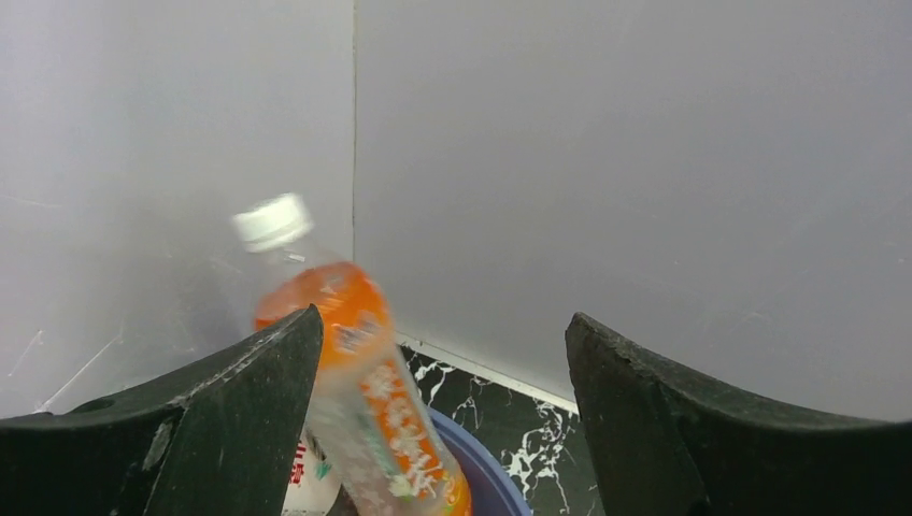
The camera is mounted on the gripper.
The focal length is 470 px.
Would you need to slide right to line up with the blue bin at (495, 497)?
yes

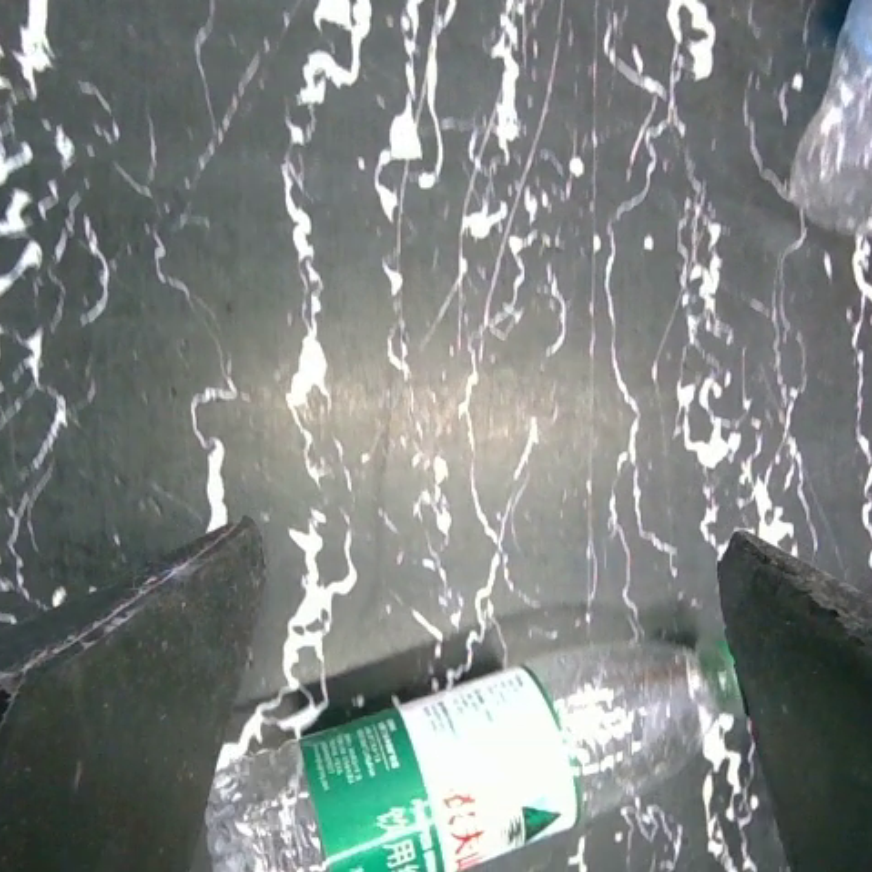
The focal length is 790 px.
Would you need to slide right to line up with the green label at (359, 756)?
no

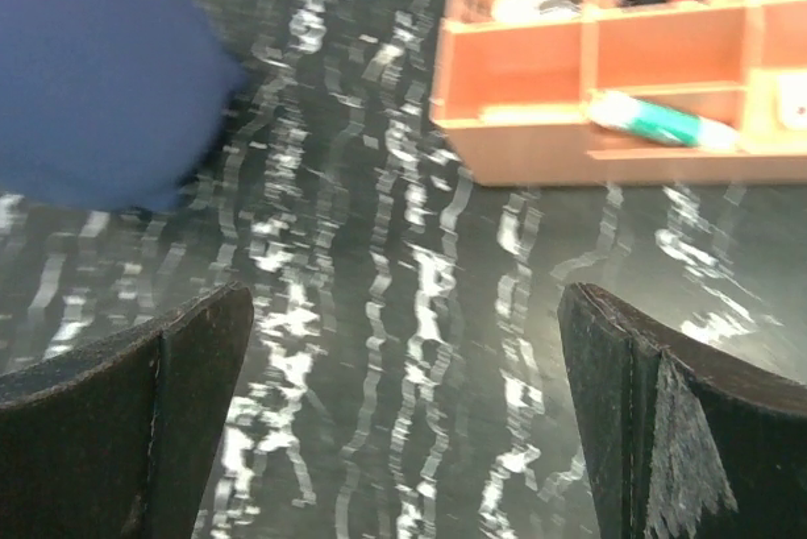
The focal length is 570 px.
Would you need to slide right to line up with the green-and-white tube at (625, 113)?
yes

